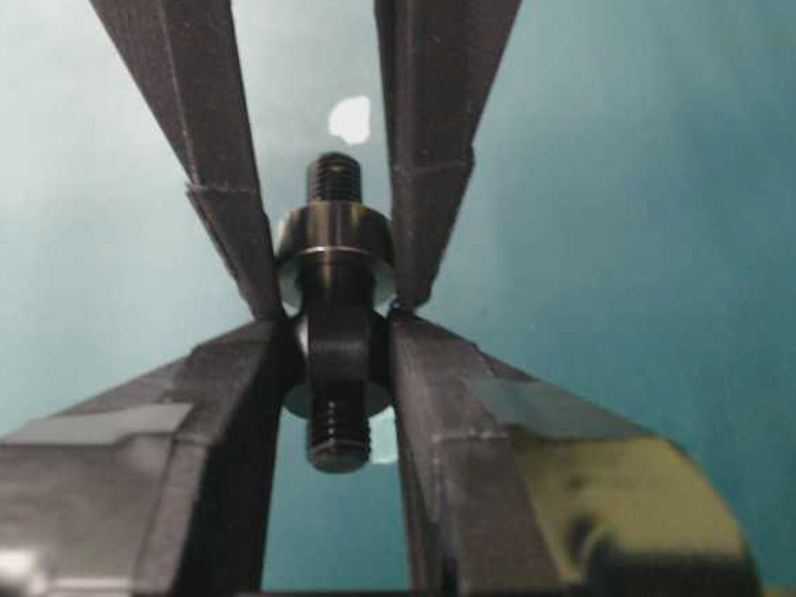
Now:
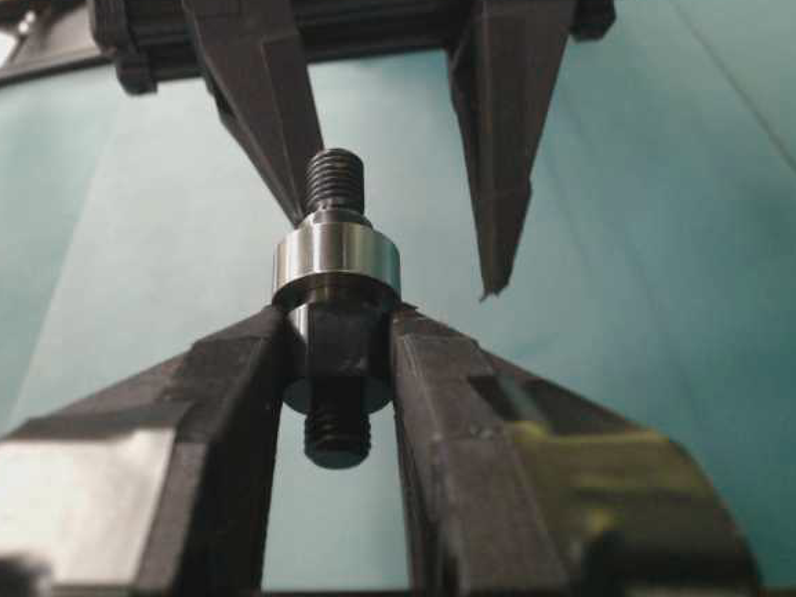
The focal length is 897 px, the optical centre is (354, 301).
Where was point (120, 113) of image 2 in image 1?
out of view
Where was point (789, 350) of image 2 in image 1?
[744, 143]
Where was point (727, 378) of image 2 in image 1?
[668, 173]
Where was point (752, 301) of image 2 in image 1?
[708, 73]
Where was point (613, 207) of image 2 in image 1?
out of view
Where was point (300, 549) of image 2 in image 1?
[146, 362]
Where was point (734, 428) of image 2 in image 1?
[669, 238]
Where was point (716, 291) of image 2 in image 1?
[668, 56]
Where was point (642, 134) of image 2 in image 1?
out of view
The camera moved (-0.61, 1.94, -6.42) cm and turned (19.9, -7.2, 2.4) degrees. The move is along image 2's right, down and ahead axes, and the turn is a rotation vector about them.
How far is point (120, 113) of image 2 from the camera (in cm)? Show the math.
Same point in image 1: out of view, so can't triangulate
Estimated depth ~ 57.0 cm
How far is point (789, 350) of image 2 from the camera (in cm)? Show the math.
Same point in image 1: (744, 143)
Lens distortion: small
Corrected for the turn = (744, 143) rotated by (-19.9, 7.2, -2.4) degrees = (885, 438)
Parallax in x = 885 - 789 = 96 px
Pixels from centre = 885 - 354 = 531 px
Depth = (focal length * move right - pixels from centre * move ahead) / parallax = (897 * (-0.61) - 531 * (-6.42)) / 96 = (-547.17 - (-3409.02)) / 96 = 2861.85 / 96 = 29.8 cm
